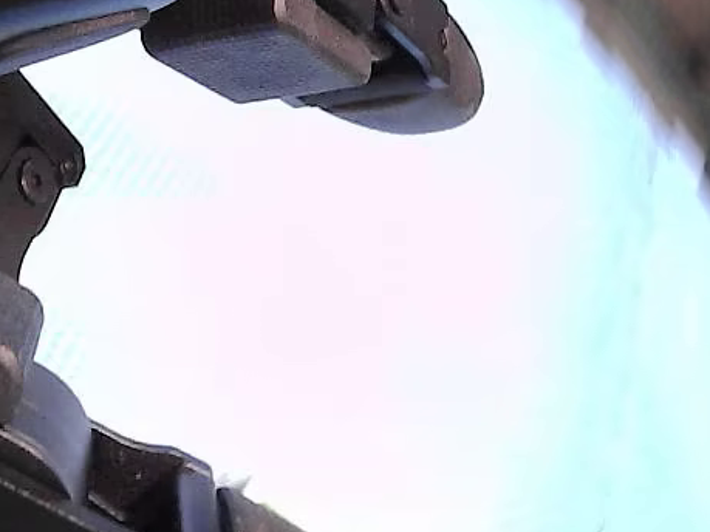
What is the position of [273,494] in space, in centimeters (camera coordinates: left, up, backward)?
(2.1, -5.9, -26.8)

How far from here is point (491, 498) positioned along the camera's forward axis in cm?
32.7

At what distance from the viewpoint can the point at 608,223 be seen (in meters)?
0.45

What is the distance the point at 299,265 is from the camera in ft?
1.01

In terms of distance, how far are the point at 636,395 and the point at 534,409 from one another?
7.5 centimetres

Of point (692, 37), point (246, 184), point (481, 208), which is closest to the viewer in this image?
point (246, 184)

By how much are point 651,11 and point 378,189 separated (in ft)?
7.45

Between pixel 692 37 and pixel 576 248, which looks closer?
pixel 576 248

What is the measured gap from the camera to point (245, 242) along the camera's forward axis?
0.968 ft

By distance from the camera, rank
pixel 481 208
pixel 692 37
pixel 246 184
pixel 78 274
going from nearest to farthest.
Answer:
pixel 78 274, pixel 246 184, pixel 481 208, pixel 692 37

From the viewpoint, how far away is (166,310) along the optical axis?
267mm

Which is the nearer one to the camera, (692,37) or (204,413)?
(204,413)

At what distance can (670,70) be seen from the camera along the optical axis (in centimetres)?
234.1

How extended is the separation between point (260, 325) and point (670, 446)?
215 mm

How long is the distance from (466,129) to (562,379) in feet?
0.33

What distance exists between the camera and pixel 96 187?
265mm

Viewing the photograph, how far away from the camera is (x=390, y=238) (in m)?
0.34

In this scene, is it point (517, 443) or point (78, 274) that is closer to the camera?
point (78, 274)

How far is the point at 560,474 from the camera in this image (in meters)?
0.36

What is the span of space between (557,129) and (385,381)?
18.1 cm

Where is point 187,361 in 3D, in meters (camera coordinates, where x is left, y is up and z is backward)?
(0.043, -0.024, -0.266)

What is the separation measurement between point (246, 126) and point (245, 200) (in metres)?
0.03

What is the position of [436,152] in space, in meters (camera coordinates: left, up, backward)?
(-0.029, 0.041, -0.376)
